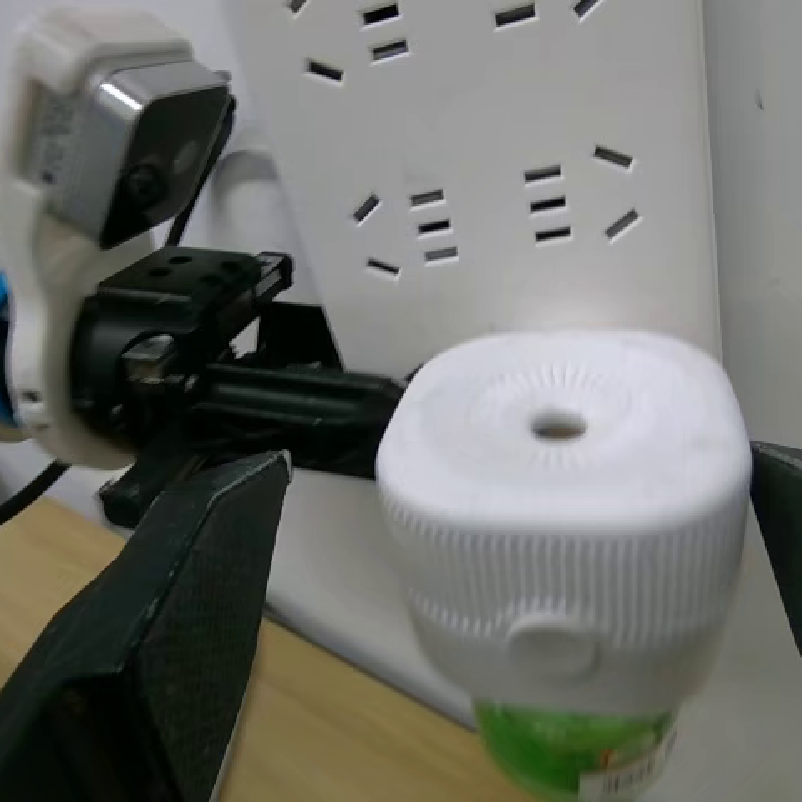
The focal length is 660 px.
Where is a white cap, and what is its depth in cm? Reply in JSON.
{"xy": [565, 468], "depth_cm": 9.2}
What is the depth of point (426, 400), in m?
0.113
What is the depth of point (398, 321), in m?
0.149
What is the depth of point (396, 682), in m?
0.399
